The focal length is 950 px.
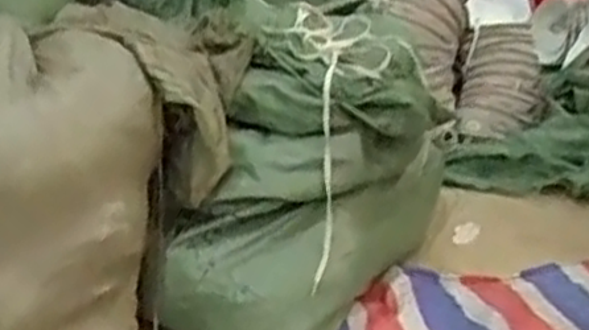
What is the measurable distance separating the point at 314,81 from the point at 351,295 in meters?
0.31

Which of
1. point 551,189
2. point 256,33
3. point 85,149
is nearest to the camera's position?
point 85,149

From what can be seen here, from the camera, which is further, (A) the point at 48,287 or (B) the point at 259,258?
(B) the point at 259,258

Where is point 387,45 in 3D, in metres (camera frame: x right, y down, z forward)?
(0.127, -0.163, 1.311)

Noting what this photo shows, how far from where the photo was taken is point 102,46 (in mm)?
1257

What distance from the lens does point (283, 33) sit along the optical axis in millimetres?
1391

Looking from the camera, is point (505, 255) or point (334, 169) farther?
point (505, 255)

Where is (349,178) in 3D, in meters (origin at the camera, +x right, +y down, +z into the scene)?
(0.075, 0.019, 1.307)

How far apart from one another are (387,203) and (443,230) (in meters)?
0.20

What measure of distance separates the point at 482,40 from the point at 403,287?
0.63m

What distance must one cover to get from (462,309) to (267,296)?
0.983 feet

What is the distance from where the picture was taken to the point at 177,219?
4.259 ft

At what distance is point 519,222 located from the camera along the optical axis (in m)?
1.58

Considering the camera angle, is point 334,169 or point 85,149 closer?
point 85,149

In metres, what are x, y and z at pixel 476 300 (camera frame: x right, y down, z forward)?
(0.270, 0.202, 1.409)

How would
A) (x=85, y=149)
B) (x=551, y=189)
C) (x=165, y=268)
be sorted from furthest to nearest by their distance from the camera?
(x=551, y=189), (x=165, y=268), (x=85, y=149)

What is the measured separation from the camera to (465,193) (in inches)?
65.02

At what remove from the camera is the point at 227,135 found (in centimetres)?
133.1

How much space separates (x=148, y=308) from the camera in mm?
1289

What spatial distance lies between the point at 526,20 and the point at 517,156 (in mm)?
258

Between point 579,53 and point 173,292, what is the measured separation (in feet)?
3.45

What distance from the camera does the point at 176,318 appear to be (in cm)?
127.5

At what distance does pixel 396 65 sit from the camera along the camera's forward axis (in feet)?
4.31
